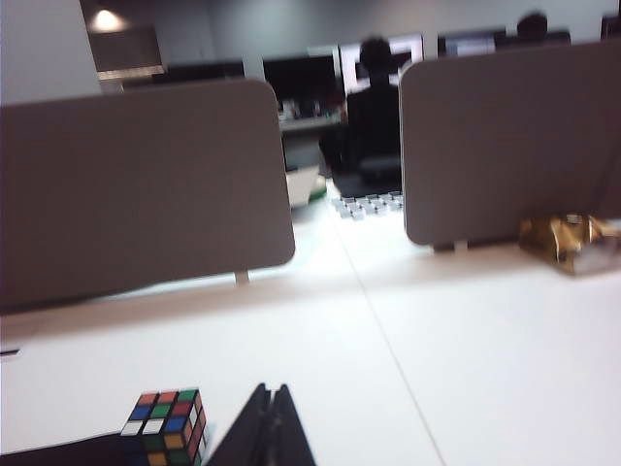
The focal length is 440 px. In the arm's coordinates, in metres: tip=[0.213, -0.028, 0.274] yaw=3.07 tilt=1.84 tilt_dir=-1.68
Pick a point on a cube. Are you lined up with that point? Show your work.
Cube: pixel (166, 425)
Where the gripper would land if it went straight down: below the image
Offset right in the image ≈ -0.148 m
Offset up in the image ≈ 0.241 m
Image right, in the arm's axes = (cos(yaw), sin(yaw)) = (cos(3.07), sin(3.07)) = (-0.997, 0.072)
Image up, in the arm's axes = (-sin(yaw), cos(yaw)) = (-0.072, -0.997)
Move = offset right * image right + offset up * image up = -0.148 * (-0.997, 0.072) + 0.241 * (-0.072, -0.997) = (0.130, -0.251) m
Target = tip + move = (0.213, -0.028) + (0.130, -0.251) = (0.343, -0.279) m
Distance to move = sqrt(0.130^2 + (-0.251)^2) = 0.283 m
Lined up (within 0.02 m)? 0.283 >= 0.02, so no
